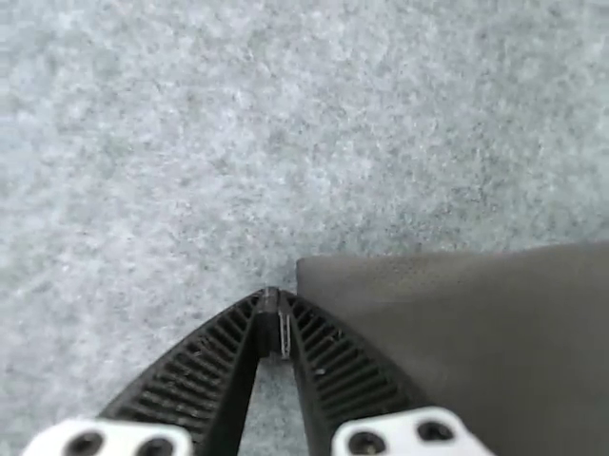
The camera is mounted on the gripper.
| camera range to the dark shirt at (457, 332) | 12 cm. |
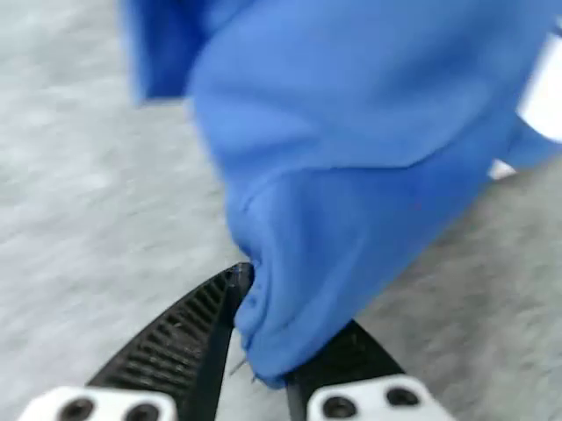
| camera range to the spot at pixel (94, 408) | 7 cm. |
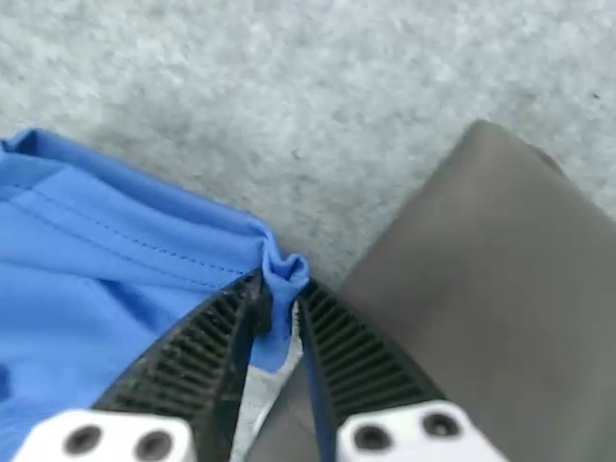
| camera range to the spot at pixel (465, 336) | 13 cm. |
